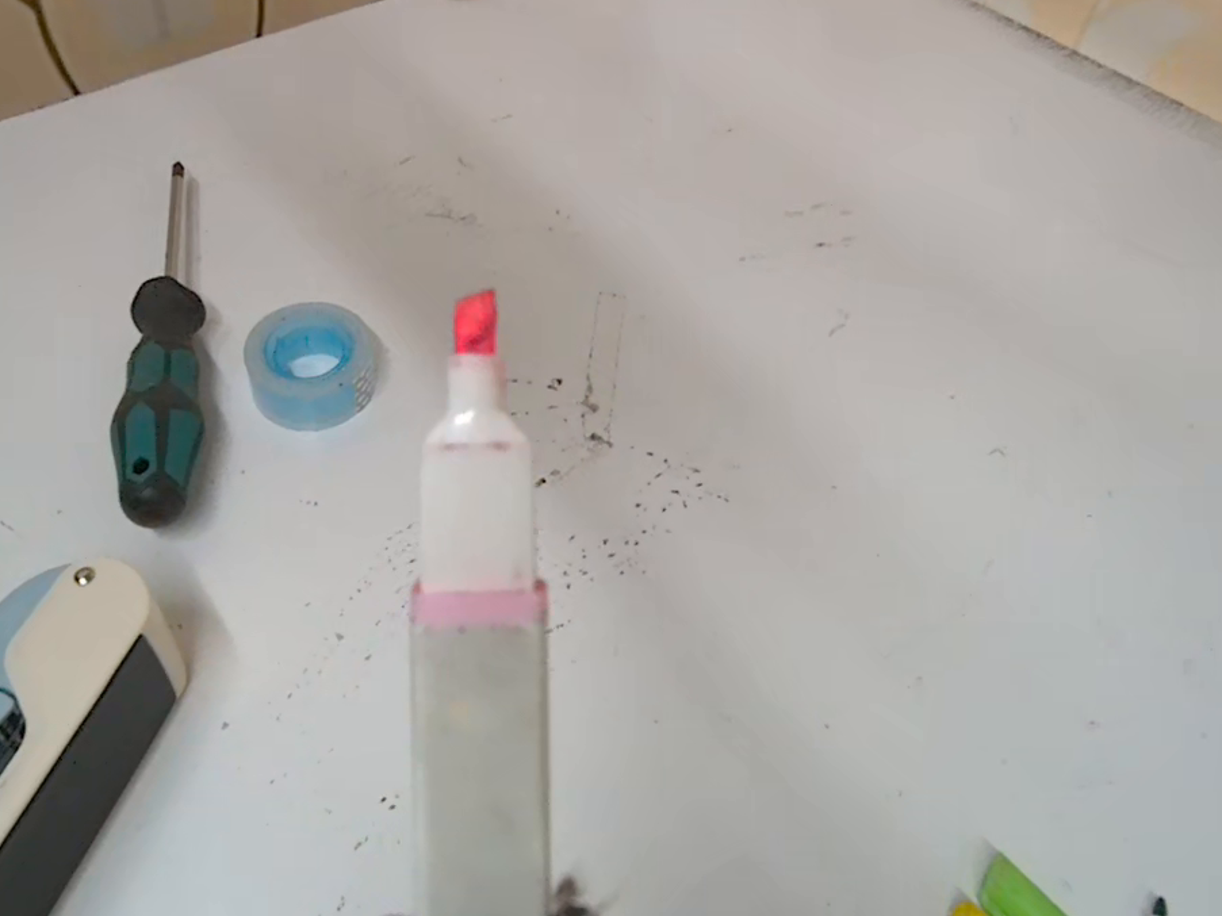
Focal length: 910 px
Operator: In standard image coordinates, is the x value of the tape roll less than half the image width?
Robot: yes
Operator: After the wrist spins the camera 360 degrees about its viewing axis, where does the tape roll appear, right or left?
Robot: left
